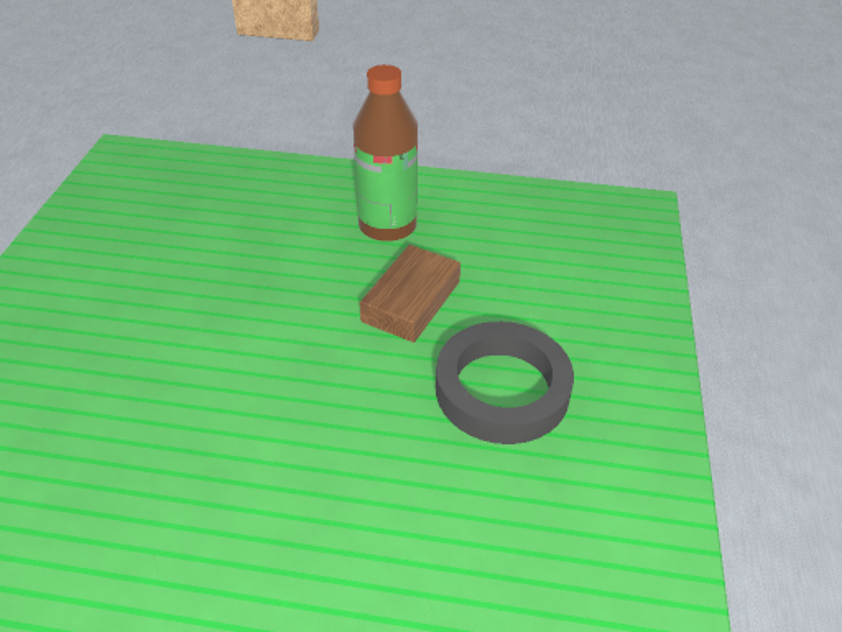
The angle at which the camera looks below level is 45 degrees.
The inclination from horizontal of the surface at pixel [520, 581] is 0 degrees.
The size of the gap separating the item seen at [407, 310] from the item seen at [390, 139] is 0.039 m.
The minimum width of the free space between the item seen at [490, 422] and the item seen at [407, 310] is 0.033 m.
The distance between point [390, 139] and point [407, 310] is 0.154 m.
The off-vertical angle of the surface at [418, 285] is 90 degrees.
